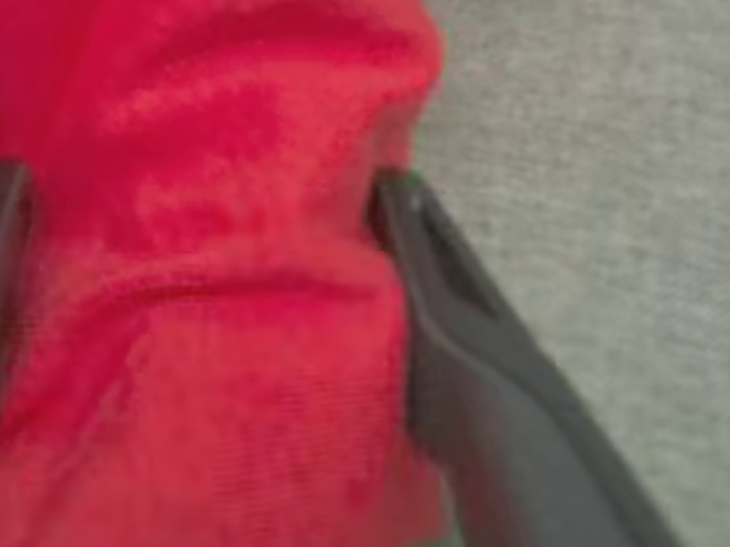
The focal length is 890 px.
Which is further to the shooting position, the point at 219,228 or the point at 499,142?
the point at 499,142

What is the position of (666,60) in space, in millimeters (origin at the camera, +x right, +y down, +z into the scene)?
(39, -29, 121)

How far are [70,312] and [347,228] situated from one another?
31 millimetres

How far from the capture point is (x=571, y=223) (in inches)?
4.40

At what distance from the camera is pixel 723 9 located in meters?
0.125

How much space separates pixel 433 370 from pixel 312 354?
11mm

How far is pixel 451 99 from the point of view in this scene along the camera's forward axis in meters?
0.116

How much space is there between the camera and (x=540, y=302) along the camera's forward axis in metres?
0.108

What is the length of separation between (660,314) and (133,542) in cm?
6.4

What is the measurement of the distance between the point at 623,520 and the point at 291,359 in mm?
31

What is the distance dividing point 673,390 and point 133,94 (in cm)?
6.9

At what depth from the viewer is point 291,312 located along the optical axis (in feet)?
0.293

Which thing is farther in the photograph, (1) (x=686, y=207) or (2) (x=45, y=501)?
(1) (x=686, y=207)

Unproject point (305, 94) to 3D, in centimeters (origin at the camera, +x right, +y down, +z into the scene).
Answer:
(-0.6, -1.9, 9.4)

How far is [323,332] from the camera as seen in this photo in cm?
8.8

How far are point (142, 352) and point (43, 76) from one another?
36 mm

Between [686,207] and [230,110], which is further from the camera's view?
[686,207]

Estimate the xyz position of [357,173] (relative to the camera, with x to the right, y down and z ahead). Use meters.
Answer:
(-0.001, -0.011, 0.097)

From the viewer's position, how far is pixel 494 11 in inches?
4.80

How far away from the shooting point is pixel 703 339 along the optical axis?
109mm

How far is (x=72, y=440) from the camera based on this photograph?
0.279 ft
